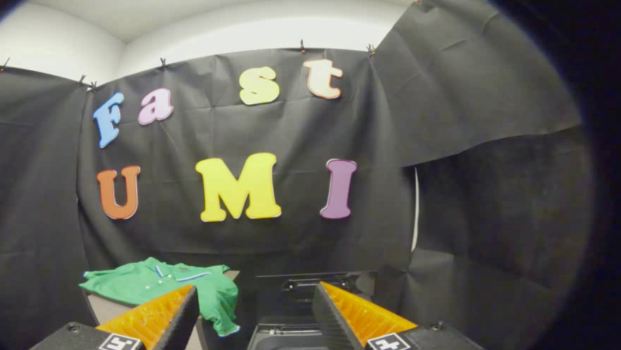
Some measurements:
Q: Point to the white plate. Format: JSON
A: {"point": null}
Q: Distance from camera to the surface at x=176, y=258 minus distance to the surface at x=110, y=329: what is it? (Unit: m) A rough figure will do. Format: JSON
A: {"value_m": 0.82}
